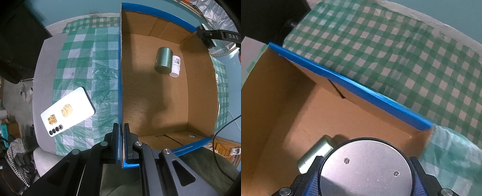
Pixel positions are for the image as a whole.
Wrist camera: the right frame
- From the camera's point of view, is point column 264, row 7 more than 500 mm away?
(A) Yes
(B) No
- A
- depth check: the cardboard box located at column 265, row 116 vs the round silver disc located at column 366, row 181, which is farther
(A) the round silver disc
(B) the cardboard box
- B
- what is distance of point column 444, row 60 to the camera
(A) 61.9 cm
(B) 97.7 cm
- A
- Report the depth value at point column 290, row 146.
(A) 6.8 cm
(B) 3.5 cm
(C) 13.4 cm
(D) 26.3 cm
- D
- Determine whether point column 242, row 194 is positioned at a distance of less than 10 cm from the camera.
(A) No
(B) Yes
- A
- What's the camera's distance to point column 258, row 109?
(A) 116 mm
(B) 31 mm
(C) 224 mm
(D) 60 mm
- C
